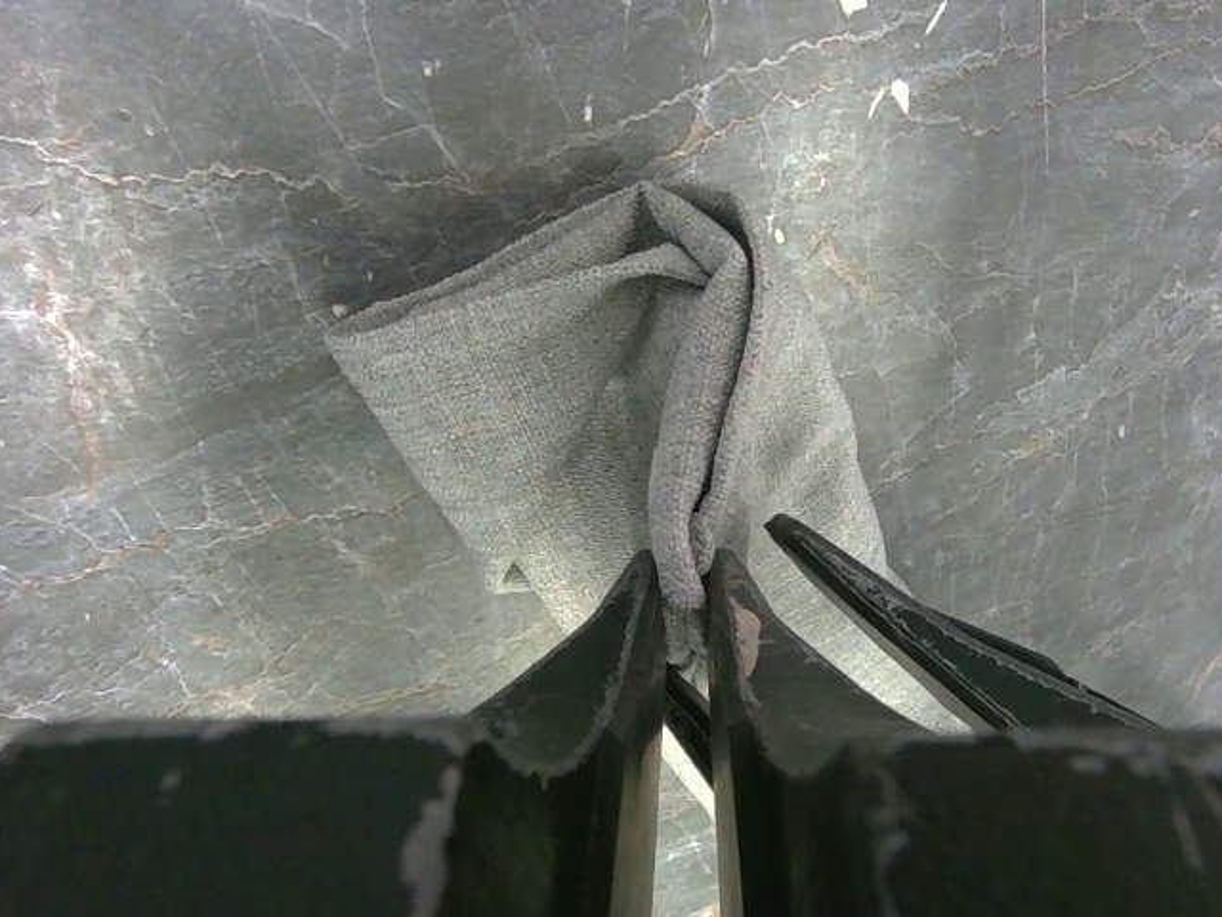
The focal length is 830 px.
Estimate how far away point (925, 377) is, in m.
0.23
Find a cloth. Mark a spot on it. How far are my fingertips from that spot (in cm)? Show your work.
Where the fingertips would meet: at (684, 565), depth: about 14.9 cm
Cloth: at (600, 386), depth: about 15.7 cm
Ahead = object depth - fingertip depth = 15.7 - 14.9 = 0.8 cm
Right of the fingertips: about -1.6 cm
Down from the fingertips: about -3.3 cm
Straight-line distance = sqrt(ahead^2 + right^2 + down^2) = sqrt(0.8^2 + (-1.6)^2 + (-3.3)^2) = 3.8 cm
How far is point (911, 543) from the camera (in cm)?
26.5
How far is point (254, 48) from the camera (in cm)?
13.3
